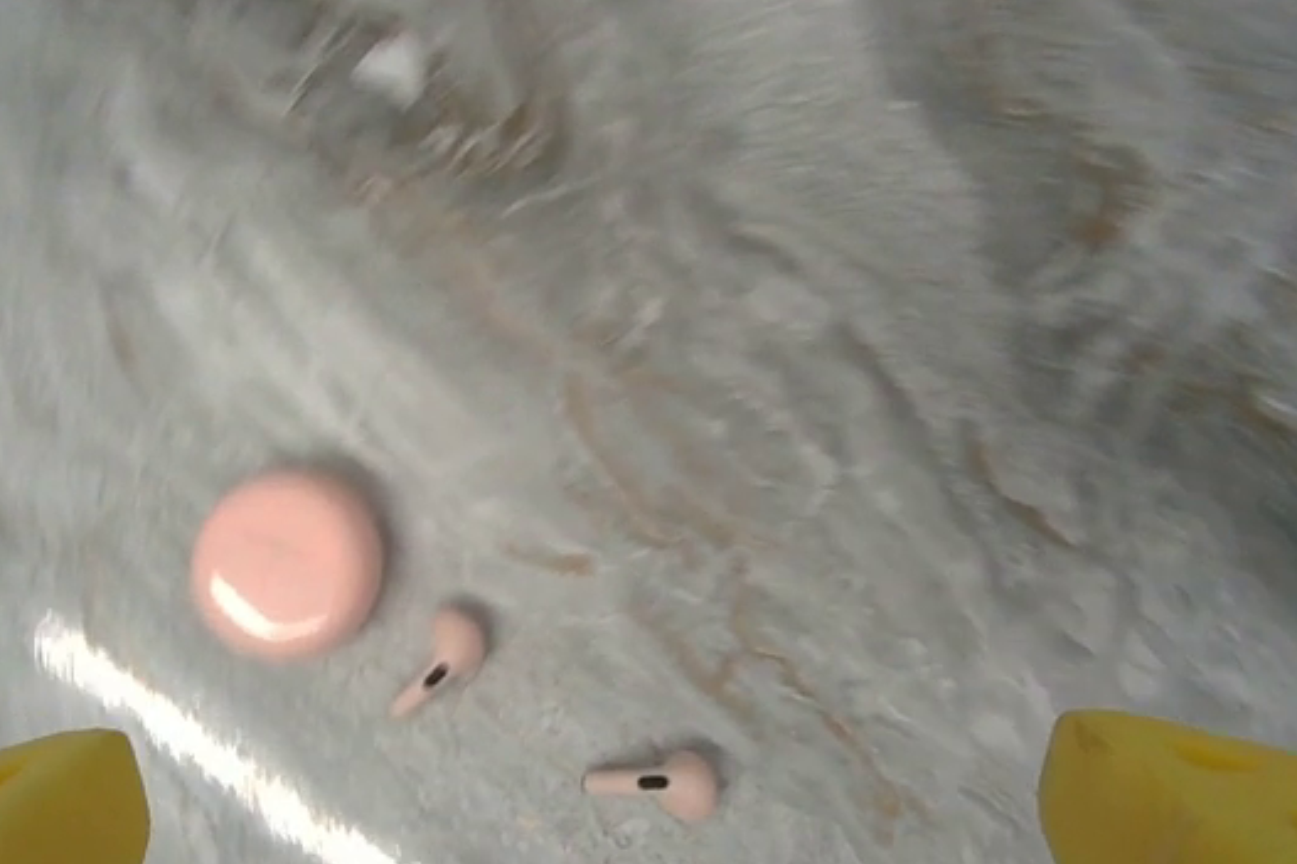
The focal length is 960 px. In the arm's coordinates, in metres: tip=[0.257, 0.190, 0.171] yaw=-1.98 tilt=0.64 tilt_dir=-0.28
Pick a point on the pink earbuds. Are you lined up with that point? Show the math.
Pink earbuds: at (444, 656)
Spot straight below the gripper: (647, 655)
Gap right in the image ≈ -0.051 m
Gap up in the image ≈ 0.001 m
Image right, in the arm's axes = (cos(yaw), sin(yaw)) = (cos(-1.98), sin(-1.98)) = (-0.398, -0.917)
Image up, in the arm's axes = (-sin(yaw), cos(yaw)) = (0.917, -0.398)
Move = gap right × image right + gap up × image up = -0.051 × (-0.398, -0.917) + 0.001 × (0.917, -0.398) = (0.021, 0.046) m
Goal = tip + move = (0.257, 0.190) + (0.021, 0.046) = (0.278, 0.236) m
Length of the move = √(0.021² + 0.046²) = 0.051 m
Lined up (within 0.02 m)? 0.051 ≥ 0.02, so no
